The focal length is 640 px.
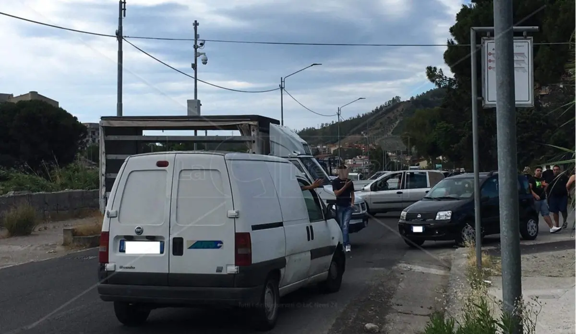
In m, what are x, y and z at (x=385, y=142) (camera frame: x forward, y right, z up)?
(77.44, 11.84, 3.01)

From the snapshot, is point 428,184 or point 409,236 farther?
point 428,184

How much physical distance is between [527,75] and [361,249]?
816 cm

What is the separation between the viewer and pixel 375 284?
32.9 ft

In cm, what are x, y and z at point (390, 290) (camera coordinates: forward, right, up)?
(959, 155, -187)

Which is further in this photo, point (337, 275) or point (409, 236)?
point (409, 236)

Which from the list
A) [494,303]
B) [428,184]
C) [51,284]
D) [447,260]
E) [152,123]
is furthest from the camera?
[428,184]

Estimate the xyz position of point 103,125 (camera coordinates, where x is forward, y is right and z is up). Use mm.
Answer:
(15109, -4388, 998)

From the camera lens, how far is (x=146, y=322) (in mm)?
7566

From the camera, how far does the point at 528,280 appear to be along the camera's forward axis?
955 centimetres

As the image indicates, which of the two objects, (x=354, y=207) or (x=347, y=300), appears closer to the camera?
(x=347, y=300)

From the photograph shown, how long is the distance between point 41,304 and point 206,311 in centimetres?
229

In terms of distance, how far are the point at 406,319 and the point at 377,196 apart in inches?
633

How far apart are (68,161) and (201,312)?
39.8m

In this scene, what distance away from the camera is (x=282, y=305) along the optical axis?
8.50m

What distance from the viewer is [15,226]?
1684 centimetres

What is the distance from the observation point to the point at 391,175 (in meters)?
23.8

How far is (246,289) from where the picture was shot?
646 cm

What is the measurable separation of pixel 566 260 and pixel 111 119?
10.3m

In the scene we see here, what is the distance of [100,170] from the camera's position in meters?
15.2

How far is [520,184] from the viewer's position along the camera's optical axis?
610 inches

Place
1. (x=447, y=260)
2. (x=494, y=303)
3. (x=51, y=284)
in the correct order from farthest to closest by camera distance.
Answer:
(x=447, y=260) > (x=51, y=284) > (x=494, y=303)

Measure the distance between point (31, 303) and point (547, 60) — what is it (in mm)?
23818
